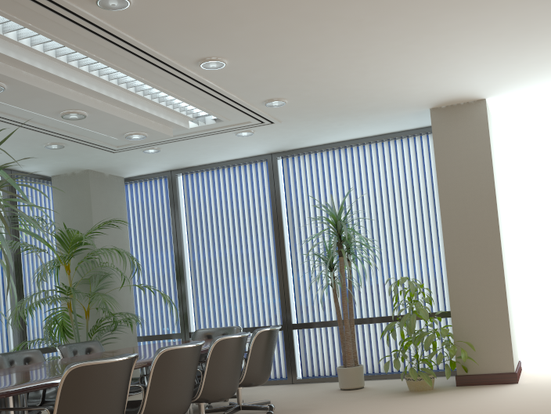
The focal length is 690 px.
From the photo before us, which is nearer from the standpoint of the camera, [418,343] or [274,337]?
[274,337]

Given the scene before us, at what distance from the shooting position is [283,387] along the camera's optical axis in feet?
28.1

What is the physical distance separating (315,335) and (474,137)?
10.8 feet

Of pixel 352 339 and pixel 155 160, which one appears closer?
pixel 352 339

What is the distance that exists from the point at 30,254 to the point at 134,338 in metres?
1.77

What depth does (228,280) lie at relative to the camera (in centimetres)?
946

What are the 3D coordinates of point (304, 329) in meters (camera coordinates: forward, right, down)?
(8.97, 0.39, 1.61)

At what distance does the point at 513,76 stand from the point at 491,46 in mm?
1011

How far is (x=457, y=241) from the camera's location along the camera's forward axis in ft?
24.2

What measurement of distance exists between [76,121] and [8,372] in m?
2.30

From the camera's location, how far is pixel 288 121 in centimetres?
767

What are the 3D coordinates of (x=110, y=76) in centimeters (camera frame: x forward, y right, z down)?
(591, -136, -107)

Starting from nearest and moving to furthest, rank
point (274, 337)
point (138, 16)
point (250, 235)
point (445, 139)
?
1. point (138, 16)
2. point (274, 337)
3. point (445, 139)
4. point (250, 235)

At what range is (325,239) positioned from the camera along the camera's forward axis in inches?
353

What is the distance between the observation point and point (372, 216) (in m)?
8.76

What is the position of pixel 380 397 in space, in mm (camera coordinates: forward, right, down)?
(7020, 1097, 1977)

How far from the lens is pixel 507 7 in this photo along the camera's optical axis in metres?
5.02

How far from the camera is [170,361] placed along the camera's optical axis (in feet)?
15.8

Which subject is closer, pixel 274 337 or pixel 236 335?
pixel 236 335

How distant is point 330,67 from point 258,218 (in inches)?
144

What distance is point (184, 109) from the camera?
275 inches

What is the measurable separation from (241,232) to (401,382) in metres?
2.98

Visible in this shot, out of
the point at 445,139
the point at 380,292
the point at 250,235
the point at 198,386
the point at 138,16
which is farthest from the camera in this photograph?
the point at 250,235
